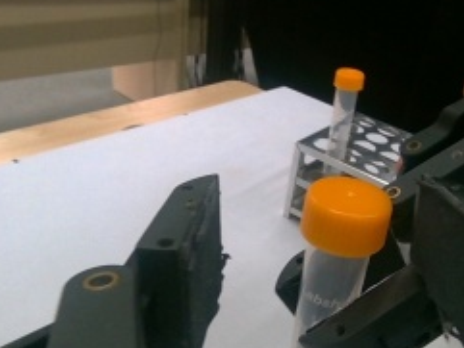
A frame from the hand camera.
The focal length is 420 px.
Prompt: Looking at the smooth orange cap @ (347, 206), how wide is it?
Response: 20 mm

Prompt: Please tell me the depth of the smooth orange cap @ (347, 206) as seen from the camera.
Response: 98 mm

